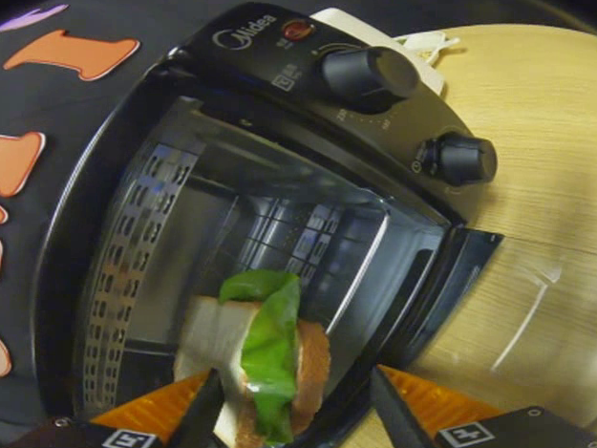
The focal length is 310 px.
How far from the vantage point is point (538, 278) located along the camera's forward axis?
5.21 inches

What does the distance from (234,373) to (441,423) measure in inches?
4.00

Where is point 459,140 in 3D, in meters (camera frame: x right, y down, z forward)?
(0.073, -0.046, 0.126)

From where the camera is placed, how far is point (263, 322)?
13.5cm

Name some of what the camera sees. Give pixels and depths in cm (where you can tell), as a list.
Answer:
- toaster oven (285, 227)
- square black-and-white marker tag (129, 440): 5.9 cm
- red indicator lamp (296, 30)

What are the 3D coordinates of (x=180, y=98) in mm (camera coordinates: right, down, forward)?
(-36, -47, 87)

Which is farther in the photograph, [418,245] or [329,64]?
[418,245]

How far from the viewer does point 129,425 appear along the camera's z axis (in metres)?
0.073

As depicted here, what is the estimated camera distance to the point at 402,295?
0.525 feet

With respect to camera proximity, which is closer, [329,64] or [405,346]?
[329,64]

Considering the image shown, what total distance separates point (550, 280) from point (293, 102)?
0.160 m

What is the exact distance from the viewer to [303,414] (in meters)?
0.126

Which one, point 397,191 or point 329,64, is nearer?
point 329,64

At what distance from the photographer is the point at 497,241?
14.8cm

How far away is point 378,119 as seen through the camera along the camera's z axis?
0.112 metres

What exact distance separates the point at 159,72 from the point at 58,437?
131 mm

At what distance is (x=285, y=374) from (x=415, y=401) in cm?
6.0

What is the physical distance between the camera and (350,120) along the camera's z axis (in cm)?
10.6
